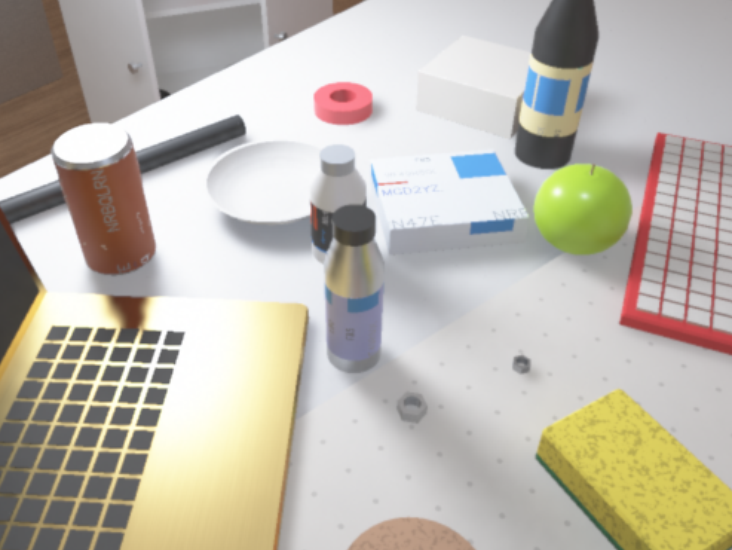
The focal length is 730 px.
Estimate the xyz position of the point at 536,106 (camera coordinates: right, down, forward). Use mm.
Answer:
(170, -169, 732)

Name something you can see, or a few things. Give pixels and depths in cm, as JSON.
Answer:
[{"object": "bowl", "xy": [265, 182], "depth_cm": 74.5}, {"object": "can", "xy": [106, 198], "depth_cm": 58.3}, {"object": "sponge", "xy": [643, 488], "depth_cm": 46.1}]

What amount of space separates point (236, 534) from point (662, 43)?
0.869 m

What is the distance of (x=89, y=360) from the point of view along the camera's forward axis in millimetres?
552

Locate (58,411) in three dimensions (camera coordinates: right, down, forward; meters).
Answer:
(-0.223, 0.098, 0.518)

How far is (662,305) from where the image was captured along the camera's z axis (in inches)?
23.75

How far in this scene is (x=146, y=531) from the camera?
1.487ft

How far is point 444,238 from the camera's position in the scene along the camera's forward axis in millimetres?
665

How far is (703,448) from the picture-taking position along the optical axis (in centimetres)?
52.3

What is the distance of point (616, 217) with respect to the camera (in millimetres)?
624

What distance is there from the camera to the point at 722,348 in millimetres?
583

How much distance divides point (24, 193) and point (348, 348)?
37.5cm

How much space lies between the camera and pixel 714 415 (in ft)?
1.783
